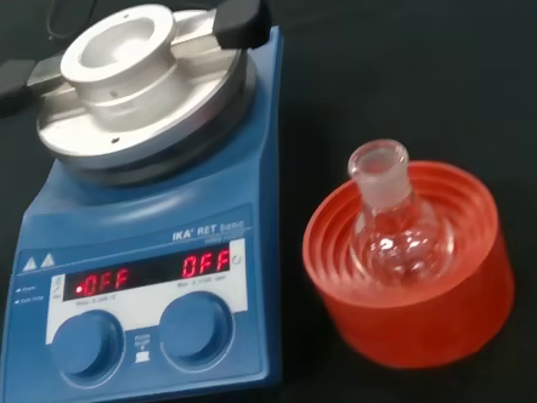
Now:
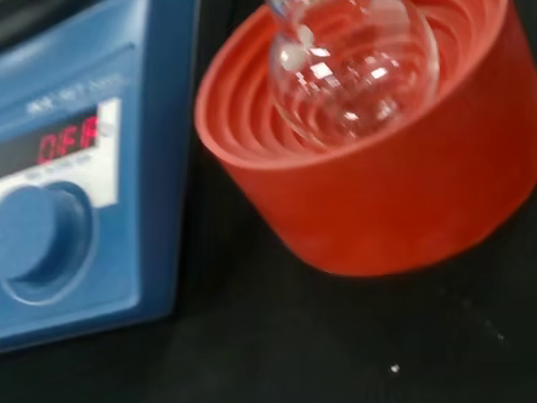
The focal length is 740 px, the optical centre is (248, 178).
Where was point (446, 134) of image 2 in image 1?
[464, 295]
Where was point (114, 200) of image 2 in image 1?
[246, 308]
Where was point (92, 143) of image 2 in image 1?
[227, 268]
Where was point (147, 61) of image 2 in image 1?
[261, 215]
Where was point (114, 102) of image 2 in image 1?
[242, 241]
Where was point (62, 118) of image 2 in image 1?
[201, 247]
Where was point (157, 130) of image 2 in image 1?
[268, 262]
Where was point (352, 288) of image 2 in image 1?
[396, 374]
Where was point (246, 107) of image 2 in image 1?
[330, 255]
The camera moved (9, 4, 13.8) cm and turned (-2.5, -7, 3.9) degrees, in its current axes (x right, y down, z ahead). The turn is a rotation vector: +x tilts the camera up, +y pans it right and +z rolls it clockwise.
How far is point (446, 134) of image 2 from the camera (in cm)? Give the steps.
In image 1: (464, 295)
Lens distortion: small
Without the rotation = (464, 295) rotated by (2.5, 7, -3.9) degrees = (571, 248)
Disparity in x = 571 − 446 = 125 px
Pixels from centre = 571 − 248 = 323 px
Depth = (focal length × move right − pixels from centre × move ahead) / disparity = (740 × 9 − 323 × 13.8) / 125 = (6660 − 4457.4) / 125 = 2202.6 / 125 = 17.6 cm
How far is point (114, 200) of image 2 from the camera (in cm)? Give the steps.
In image 1: (246, 308)
Lens distortion: small
Without the rotation = (246, 308) rotated by (2.5, 7, -3.9) degrees = (344, 273)
Disparity in x = 344 − 114 = 230 px
Pixels from centre = 344 − 248 = 96 px
Depth = (focal length × move right − pixels from centre × move ahead) / disparity = (740 × 9 − 96 × 13.8) / 230 = (6660 − 1324.8) / 230 = 5335.2 / 230 = 23.2 cm
